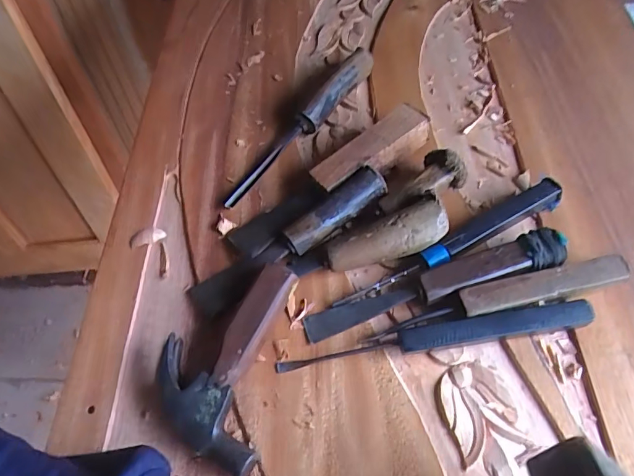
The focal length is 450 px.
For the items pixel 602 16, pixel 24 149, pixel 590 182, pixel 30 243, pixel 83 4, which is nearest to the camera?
pixel 590 182

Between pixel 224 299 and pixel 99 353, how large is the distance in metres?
0.11

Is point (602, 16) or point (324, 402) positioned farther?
point (602, 16)

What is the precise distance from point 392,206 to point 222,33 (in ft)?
1.18

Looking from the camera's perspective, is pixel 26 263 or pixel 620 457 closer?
pixel 620 457

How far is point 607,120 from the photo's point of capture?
0.45 m

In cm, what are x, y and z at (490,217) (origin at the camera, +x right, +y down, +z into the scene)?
(15.3, -1.8, 39.3)

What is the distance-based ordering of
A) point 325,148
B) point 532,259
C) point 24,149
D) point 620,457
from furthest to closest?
point 24,149 → point 325,148 → point 532,259 → point 620,457

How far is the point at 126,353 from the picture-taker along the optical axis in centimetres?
37.2

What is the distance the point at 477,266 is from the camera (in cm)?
36.5

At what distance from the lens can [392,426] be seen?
0.33 metres

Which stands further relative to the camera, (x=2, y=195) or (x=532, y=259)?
(x=2, y=195)

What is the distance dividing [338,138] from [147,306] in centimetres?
25.8

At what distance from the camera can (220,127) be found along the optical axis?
0.50 metres

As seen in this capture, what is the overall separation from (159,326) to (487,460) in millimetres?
276

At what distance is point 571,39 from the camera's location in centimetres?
52.5

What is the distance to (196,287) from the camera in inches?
15.52

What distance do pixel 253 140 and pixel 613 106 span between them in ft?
1.24

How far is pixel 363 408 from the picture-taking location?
0.34 m

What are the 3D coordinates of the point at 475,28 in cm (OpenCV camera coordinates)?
(19.7, -26.0, 55.6)

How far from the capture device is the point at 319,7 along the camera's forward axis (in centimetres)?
58.6

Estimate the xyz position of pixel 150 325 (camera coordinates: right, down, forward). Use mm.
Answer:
(-142, 75, 382)

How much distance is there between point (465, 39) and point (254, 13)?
264mm
